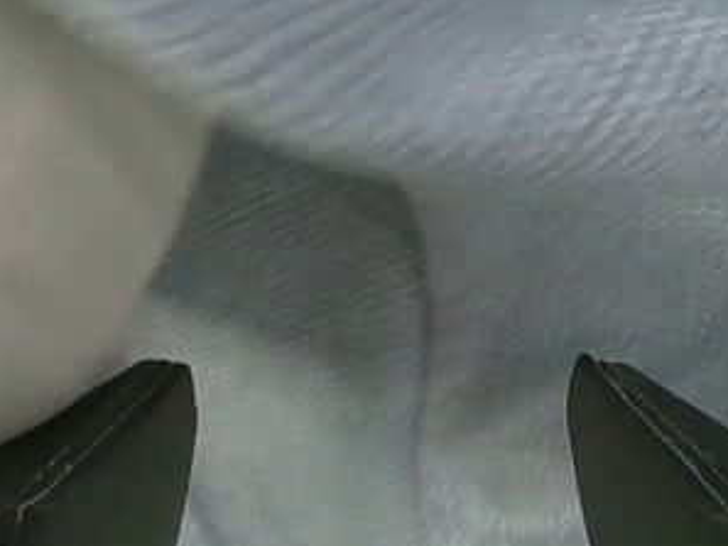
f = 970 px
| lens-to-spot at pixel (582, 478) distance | 15 cm |
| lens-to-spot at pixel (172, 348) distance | 24 cm |
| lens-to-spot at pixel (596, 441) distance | 13 cm |
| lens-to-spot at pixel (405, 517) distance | 24 cm |
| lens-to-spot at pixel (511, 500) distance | 22 cm |
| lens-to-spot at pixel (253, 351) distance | 23 cm |
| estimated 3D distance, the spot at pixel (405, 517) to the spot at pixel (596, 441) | 11 cm |
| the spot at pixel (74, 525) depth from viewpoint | 10 cm |
